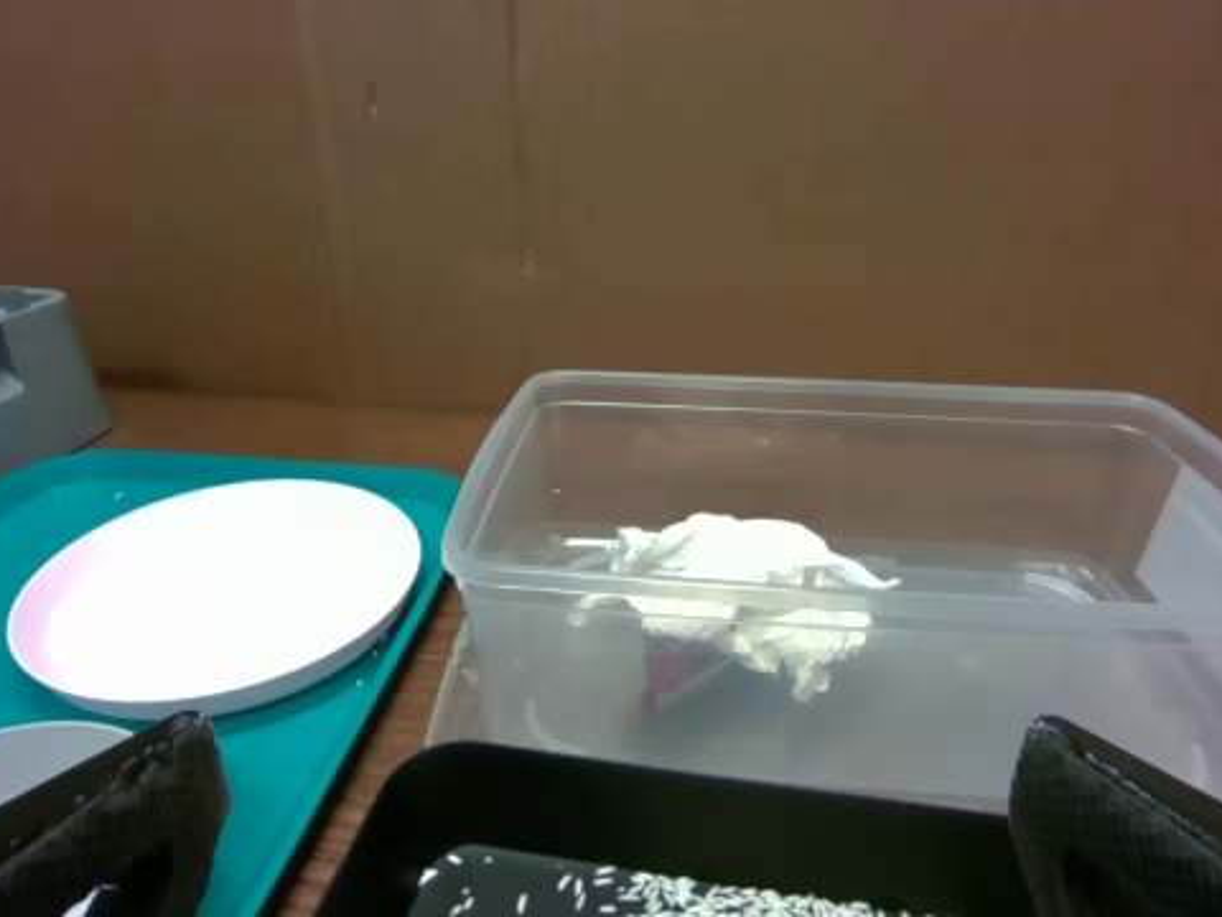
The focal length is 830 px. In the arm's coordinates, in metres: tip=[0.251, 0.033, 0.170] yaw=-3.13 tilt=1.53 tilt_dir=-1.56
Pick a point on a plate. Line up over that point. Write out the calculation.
Plate: at (217, 599)
Spot straight below the gripper: below the image
Error right in the image ≈ -0.199 m
Error up in the image ≈ 0.265 m
Image right, in the arm's axes = (cos(yaw), sin(yaw)) = (cos(-3.13), sin(-3.13)) = (-1.000, -0.012)
Image up, in the arm's axes = (-sin(yaw), cos(yaw)) = (0.012, -1.000)
Move = error right × image right + error up × image up = -0.199 × (-1.000, -0.012) + 0.265 × (0.012, -1.000) = (0.202, -0.263) m
Goal = tip + move = (0.251, 0.033) + (0.202, -0.263) = (0.453, -0.230) m
Distance to move = √(0.202² + (-0.263)²) = 0.332 m
Lined up before the move (within 0.02 m)? 0.332 ≥ 0.02, so no
